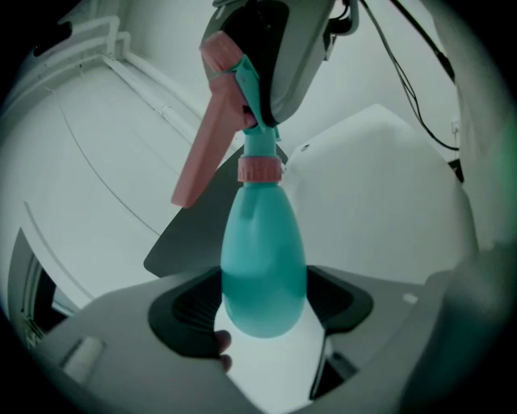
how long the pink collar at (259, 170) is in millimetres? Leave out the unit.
27
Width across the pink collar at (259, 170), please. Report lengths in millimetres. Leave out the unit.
14
